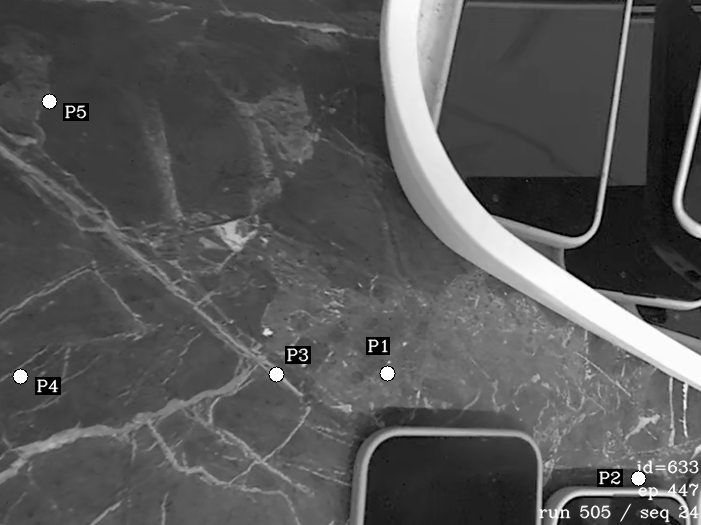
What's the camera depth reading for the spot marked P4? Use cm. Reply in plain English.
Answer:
Roughly 22 cm from the viewpoint.
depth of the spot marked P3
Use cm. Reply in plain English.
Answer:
Around 24 cm.
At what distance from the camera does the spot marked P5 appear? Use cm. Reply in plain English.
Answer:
I'd say 24 cm.
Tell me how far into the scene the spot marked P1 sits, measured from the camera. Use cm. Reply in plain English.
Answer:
Somewhere near 25 cm.
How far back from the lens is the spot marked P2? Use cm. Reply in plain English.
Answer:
Somewhere near 27 cm.
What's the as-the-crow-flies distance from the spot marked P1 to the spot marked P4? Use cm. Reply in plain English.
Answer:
Looks like 11 cm.
